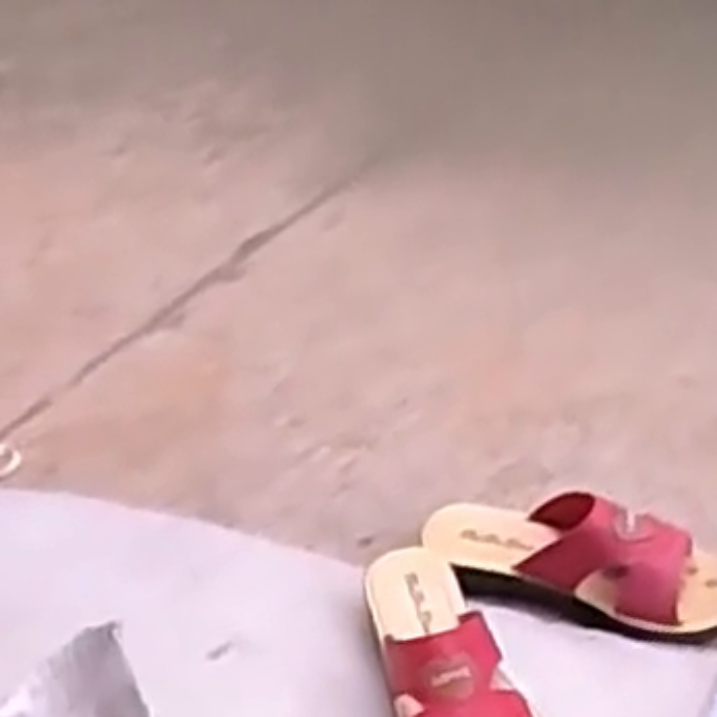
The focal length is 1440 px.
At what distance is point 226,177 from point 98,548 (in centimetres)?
57.0

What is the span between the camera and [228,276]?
1417 mm

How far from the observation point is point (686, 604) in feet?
3.210

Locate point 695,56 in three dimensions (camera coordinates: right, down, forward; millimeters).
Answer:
(413, -368, 1792)

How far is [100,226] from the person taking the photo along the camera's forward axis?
1483 millimetres

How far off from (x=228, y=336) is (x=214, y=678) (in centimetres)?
43.9

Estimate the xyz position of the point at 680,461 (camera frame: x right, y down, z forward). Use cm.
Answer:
(25.6, 8.1, 113.3)

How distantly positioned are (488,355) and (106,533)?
36.8cm

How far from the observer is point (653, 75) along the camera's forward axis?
5.772 ft

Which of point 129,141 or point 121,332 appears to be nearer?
point 121,332

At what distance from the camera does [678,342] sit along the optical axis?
1237 mm

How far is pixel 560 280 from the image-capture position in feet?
4.382

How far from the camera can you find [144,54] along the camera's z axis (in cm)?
185.4

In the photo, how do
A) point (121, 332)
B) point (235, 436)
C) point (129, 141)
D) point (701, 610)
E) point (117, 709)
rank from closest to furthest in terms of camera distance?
1. point (117, 709)
2. point (701, 610)
3. point (235, 436)
4. point (121, 332)
5. point (129, 141)

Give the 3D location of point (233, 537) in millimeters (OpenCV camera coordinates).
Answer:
(-97, 139, 1112)

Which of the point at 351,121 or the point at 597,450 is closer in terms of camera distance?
the point at 597,450

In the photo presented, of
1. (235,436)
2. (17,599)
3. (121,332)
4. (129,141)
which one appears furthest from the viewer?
(129,141)

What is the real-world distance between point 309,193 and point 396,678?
2.402ft

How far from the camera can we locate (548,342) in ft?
4.176

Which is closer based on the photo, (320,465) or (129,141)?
(320,465)

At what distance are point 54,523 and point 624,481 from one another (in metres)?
0.454

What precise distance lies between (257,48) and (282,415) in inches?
29.51

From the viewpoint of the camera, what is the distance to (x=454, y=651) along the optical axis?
2.937 ft
